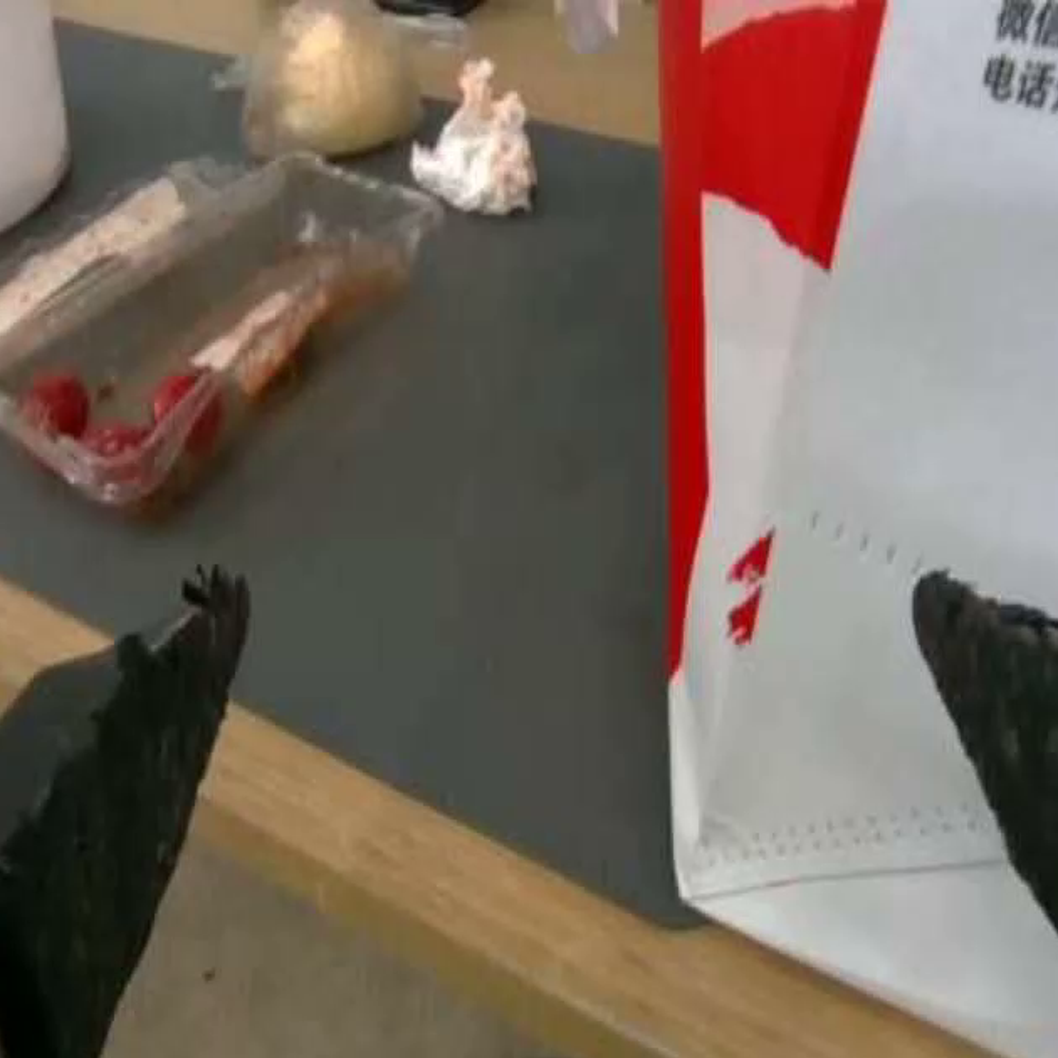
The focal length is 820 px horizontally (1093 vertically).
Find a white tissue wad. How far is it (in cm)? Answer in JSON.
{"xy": [481, 162], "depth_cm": 46.0}
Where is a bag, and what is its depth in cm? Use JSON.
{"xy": [996, 249], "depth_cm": 12.9}
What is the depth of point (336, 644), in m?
0.278
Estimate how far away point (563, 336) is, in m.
0.392
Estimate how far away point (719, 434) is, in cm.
17.9
